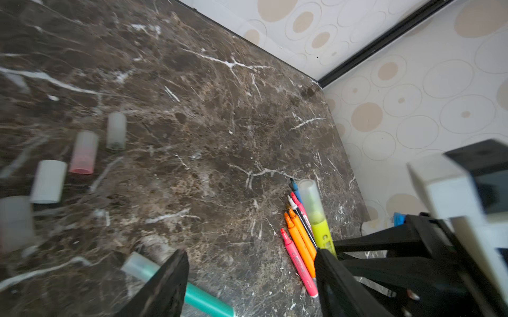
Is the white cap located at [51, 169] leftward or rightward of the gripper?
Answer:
Left.
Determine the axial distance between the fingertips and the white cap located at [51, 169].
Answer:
6 cm.
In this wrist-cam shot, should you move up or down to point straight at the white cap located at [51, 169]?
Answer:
Up.
